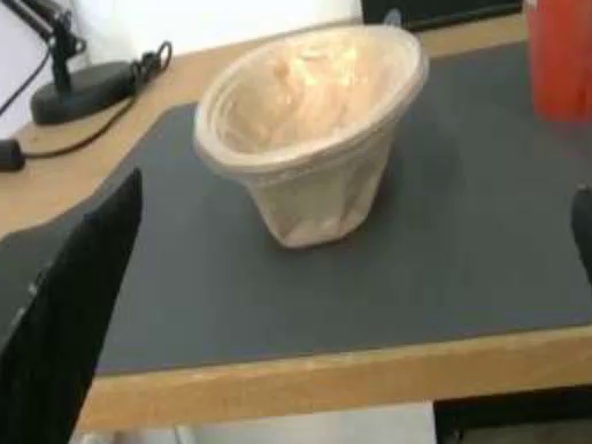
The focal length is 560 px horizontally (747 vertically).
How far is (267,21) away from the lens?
34.65 inches

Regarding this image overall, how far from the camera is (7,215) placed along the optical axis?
0.515 m

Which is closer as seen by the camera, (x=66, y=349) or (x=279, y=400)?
(x=66, y=349)

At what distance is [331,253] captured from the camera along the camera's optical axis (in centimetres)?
34.4

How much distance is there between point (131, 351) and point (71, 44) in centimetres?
54.5

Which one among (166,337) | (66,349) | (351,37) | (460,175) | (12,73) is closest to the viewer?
(66,349)

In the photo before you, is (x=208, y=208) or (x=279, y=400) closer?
(x=279, y=400)

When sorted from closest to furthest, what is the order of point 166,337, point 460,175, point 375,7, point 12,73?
point 166,337, point 460,175, point 375,7, point 12,73

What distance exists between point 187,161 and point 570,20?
32.2 cm

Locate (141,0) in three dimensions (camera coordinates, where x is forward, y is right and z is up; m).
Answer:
(0.900, -0.245, 0.265)

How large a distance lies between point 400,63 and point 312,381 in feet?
0.597

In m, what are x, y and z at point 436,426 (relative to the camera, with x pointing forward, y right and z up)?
(1.199, 0.300, -0.326)

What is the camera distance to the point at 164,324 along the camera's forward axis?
12.85 inches

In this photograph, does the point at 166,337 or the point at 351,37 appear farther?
the point at 351,37

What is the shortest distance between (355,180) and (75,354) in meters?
0.237

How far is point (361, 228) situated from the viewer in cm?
35.7

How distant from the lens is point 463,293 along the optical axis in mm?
287

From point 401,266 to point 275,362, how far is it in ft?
0.278

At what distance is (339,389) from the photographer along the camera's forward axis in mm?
279

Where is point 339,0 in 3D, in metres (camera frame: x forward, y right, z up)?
(0.853, 0.067, 0.253)

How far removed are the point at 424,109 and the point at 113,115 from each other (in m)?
0.399

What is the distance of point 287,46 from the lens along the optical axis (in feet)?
1.474

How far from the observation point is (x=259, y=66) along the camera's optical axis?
1.415ft
